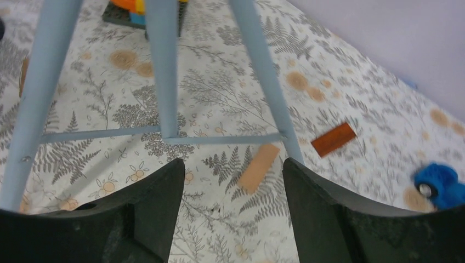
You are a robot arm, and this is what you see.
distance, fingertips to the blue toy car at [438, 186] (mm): 360
